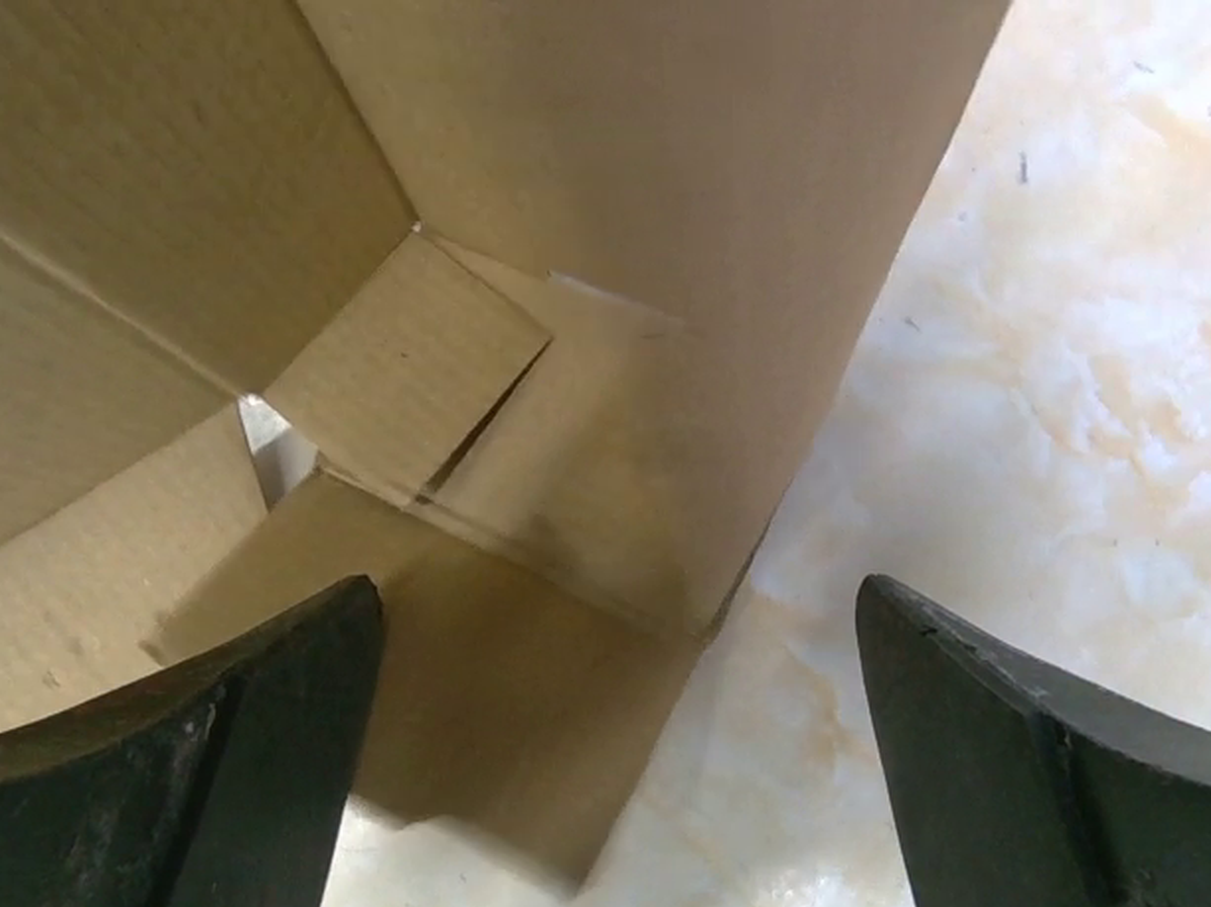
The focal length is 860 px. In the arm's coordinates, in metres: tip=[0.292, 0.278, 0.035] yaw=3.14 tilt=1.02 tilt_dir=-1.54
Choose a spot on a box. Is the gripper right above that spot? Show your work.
Box: pixel (445, 247)
Going straight down, the gripper lands at: (623, 599)
Error right in the picture ~ -0.035 m
Error up in the picture ~ 0.069 m
Picture right, in the arm's axes = (cos(yaw), sin(yaw)) = (cos(3.14), sin(3.14)) = (-1.000, 0.002)
Picture up, in the arm's axes = (-sin(yaw), cos(yaw)) = (-0.002, -1.000)
Move = error right * picture right + error up * picture up = -0.035 * (-1.000, 0.002) + 0.069 * (-0.002, -1.000) = (0.035, -0.069) m
Goal = tip + move = (0.292, 0.278) + (0.035, -0.069) = (0.327, 0.209) m
Distance to move = sqrt(0.035**2 + (-0.069)**2) = 0.077 m
Lined up (within 0.02 m)? 0.077 >= 0.02, so no
